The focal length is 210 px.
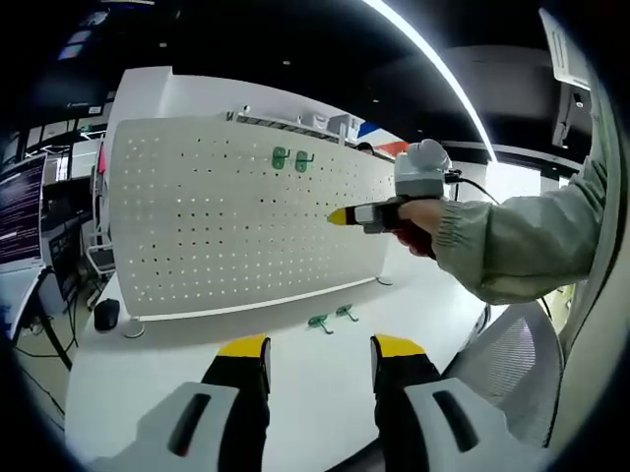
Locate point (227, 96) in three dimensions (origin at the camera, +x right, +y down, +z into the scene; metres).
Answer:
(-1.232, -1.948, 2.135)

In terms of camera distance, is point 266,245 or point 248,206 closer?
point 248,206

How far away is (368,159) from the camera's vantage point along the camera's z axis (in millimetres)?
504

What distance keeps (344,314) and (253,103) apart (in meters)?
3.004

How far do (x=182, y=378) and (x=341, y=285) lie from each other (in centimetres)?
45.5

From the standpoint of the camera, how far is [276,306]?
1.459 feet

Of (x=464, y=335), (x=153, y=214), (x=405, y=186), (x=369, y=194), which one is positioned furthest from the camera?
(x=369, y=194)

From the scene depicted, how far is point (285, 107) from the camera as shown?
265.5 cm

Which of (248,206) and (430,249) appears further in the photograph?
(248,206)

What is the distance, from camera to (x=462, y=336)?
353 millimetres

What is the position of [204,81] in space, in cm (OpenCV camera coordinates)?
(-153.7, -214.1, 185.8)

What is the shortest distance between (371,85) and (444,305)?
10.427 ft

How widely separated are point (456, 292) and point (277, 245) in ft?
1.978

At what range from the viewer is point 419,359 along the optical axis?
0.073 metres

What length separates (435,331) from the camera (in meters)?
0.382

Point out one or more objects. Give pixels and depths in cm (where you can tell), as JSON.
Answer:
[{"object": "mesh office chair", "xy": [502, 354]}, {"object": "white pegboard mounting plate", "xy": [236, 236], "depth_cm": 36.5}, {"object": "white table", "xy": [148, 383]}]

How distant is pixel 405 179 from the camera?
23.4cm

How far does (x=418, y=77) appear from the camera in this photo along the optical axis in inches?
77.17
